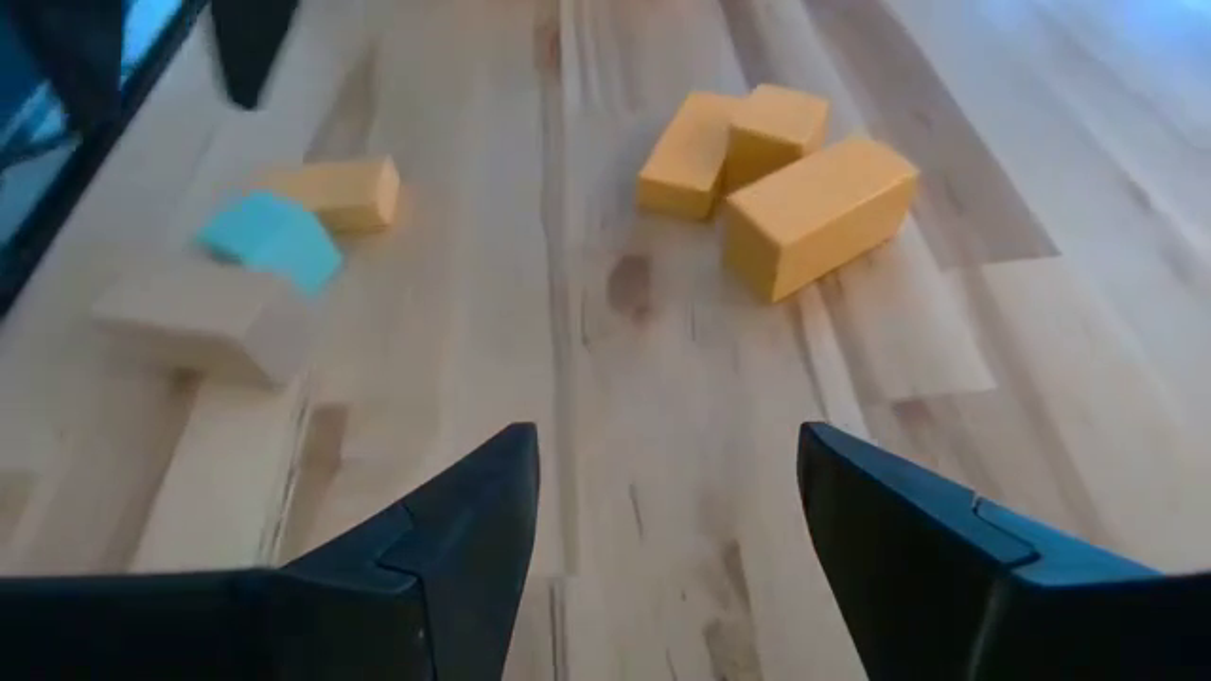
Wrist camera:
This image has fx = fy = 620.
Question: Compared to the yellow block at [818, 210], does the pale blue block at [267, 235] lie to the left or the right in this wrist-camera image?
(a) left (b) right
Answer: (a) left

Question: is the yellow block at [818, 210] more than 8.1 cm across
(a) No (b) Yes
Answer: (a) No

